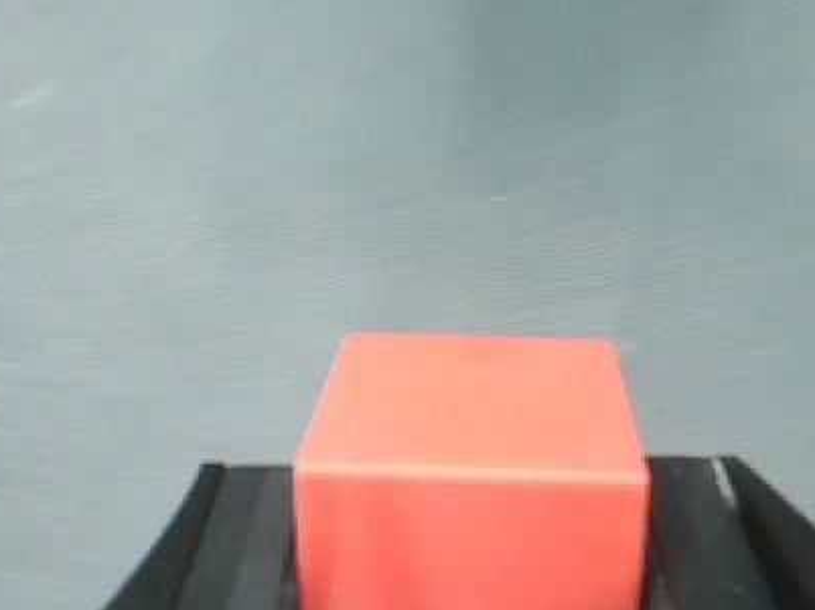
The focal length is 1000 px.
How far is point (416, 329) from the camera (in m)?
0.243
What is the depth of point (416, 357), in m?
0.127
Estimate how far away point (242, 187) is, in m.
0.246
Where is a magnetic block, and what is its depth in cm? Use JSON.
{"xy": [473, 467], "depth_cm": 9.9}
